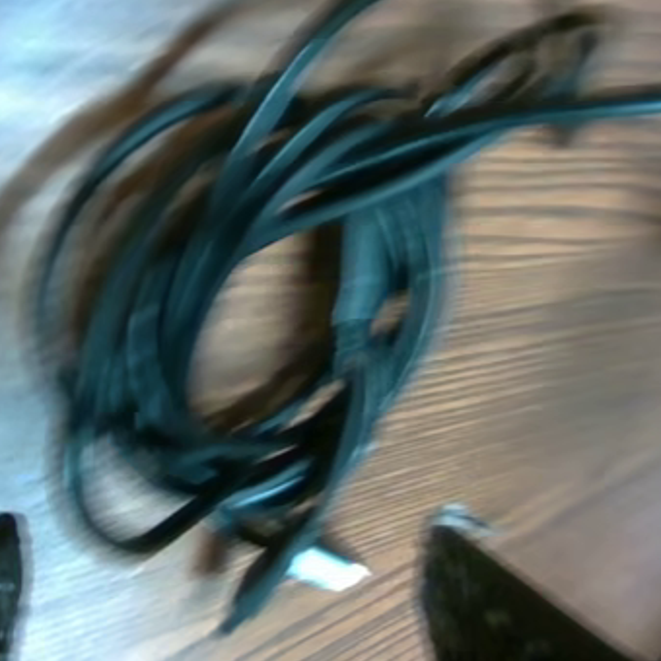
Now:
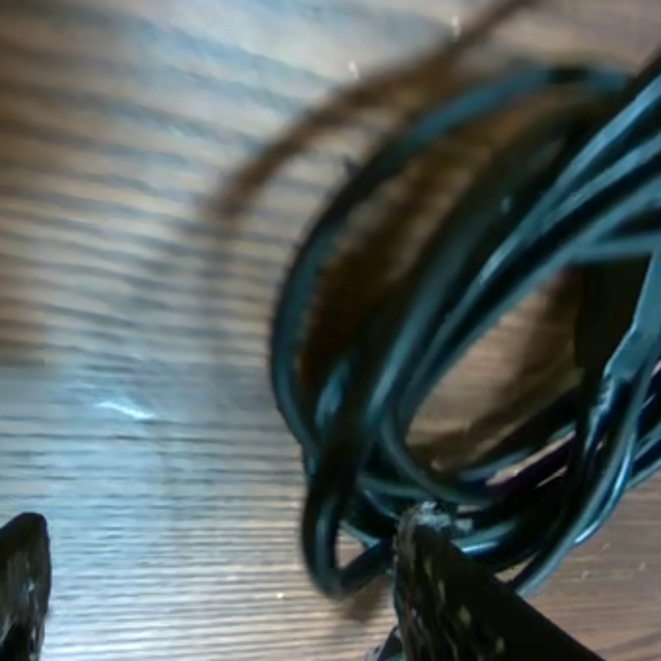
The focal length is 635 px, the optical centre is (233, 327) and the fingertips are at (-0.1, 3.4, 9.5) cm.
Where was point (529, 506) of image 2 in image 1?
[321, 441]
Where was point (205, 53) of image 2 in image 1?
out of view
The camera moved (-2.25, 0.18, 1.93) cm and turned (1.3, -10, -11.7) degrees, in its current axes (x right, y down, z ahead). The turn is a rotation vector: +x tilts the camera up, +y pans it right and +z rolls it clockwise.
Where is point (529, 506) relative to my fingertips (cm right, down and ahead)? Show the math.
Same point in image 1: (321, 441)
Lens distortion: small
Corrected for the turn = (321, 441) rotated by (-1.3, 10, 11.7) degrees = (410, 488)
Shift in x = 410 - 529 = -119 px
Pixels from centre = 410 - 233 = 177 px
Depth = (focal length * move right - pixels from centre * move ahead) / shift = (635 * (-2.25) - 177 * 1.93) / (-119) = (-1428.75 - 341.61) / (-119) = -1770.36 / (-119) = 14.9 cm
Right of the camera = (x - centre x) * depth / focal length = (529 - 233) * 14.9 / 635 = 6.9 cm
Down from the camera = (y - centre y) * depth / focal length = (506 - 327) * 14.9 / 635 = 4.2 cm
Offset = (right, down, depth) - fingertips = (6.9, 4.2, 14.9) - (-0.1, 3.4, 9.5) = (7.0, 0.8, 5.4) cm
Is that point where the fingertips would close? no
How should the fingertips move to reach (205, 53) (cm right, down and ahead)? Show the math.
Same point in image 1: out of view, so can't triangulate
Depth by eye ~ 9.8 cm
Right of the camera = (x - centre x) * depth / focal length = (205 - 233) * 9.8 / 635 = -0.4 cm
Down from the camera = (y - centre y) * depth / focal length = (53 - 327) * 9.8 / 635 = -4.2 cm
Offset = (right, down, depth) - fingertips = (-0.4, -4.2, 9.8) - (-0.1, 3.4, 9.5) = (-0.3, -7.6, 0.3) cm
Is that point where the fingertips would close? no
